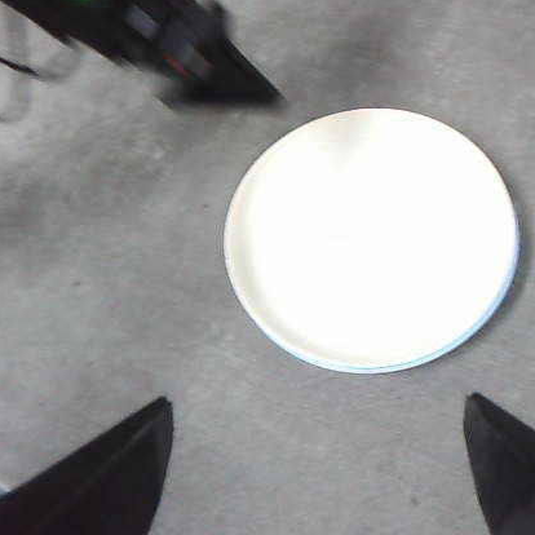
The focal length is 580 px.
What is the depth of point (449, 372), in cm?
38.6
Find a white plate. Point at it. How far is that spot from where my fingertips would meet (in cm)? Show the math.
Where the fingertips would meet: at (322, 414), depth ≈ 12.3 cm
White plate: at (372, 231), depth ≈ 44.2 cm
Ahead = object depth − fingertip depth = 44.2 − 12.3 = 31.9 cm
Right of the fingertips ≈ 4.1 cm
Down from the fingertips ≈ -6.2 cm
Distance = √(ahead² + right² + down²) = √(31.9² + 4.1² + (-6.2)²) = 32.8 cm
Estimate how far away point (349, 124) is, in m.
0.47
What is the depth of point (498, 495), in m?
0.10
